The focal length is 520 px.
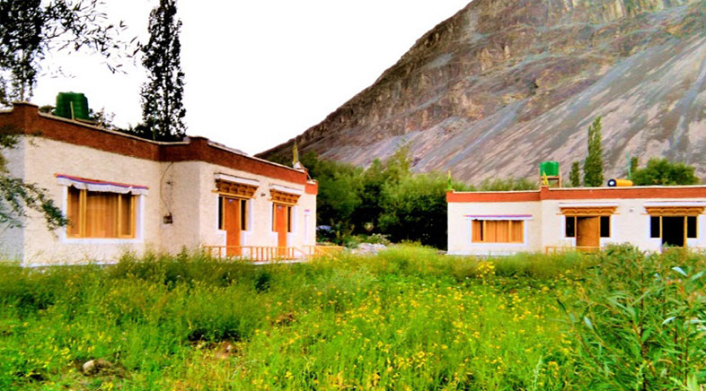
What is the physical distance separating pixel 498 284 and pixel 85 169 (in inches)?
448

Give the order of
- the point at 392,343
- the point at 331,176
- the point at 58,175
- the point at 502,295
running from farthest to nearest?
the point at 331,176 → the point at 58,175 → the point at 502,295 → the point at 392,343

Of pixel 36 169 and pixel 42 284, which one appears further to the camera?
pixel 36 169

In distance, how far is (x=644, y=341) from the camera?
2961 millimetres

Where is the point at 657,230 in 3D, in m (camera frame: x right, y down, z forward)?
(14.33, 1.67, 24.41)

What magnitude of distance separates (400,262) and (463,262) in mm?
2056

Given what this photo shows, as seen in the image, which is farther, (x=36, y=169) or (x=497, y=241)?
(x=497, y=241)

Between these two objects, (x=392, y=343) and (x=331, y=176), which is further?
(x=331, y=176)

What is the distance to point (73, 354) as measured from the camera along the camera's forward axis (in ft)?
20.0

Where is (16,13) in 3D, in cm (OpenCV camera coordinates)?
(-414, -225, 638)

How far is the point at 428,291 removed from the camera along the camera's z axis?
10531mm

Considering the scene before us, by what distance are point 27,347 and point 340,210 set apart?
3338cm

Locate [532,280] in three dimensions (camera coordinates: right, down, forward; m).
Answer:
(5.19, 2.46, 14.98)

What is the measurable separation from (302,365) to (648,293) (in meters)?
3.78

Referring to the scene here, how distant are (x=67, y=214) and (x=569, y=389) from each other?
41.8ft

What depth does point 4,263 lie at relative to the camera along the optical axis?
398 inches

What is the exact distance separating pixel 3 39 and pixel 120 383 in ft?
14.5

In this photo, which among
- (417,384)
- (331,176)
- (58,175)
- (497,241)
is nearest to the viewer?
(417,384)

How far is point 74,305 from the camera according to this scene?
797cm

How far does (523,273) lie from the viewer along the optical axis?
16266mm

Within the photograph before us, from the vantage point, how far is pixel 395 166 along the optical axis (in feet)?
169

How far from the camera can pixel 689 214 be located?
23.9 m

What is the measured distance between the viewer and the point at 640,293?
12.1ft
